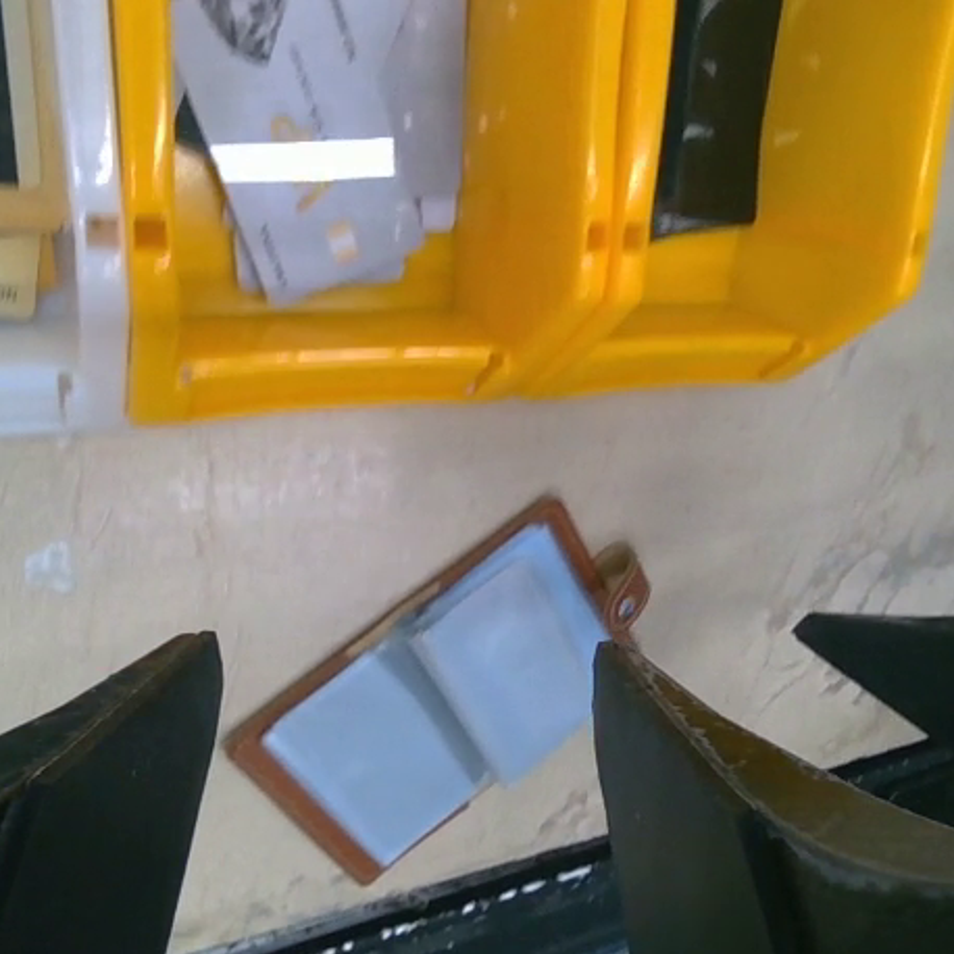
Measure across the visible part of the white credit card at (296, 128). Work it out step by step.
True size: about 5.3 cm
Edges: (213, 159), (379, 98)
Size in pixels = sqrt((379 - 213)^2 + (159 - 98)^2) = 177 px
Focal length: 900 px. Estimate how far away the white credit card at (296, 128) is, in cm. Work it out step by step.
Distance from the camera = focal length * true size / size in pixels = 900 * 5.3 / 177 = 26.9 cm
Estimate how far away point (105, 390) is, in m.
0.22
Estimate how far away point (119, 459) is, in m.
0.28
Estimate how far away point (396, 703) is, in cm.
34.9
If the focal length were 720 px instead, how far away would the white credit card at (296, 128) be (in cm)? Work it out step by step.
Distance from the camera = focal length * true size / size in pixels = 720 * 5.3 / 177 = 21.6 cm
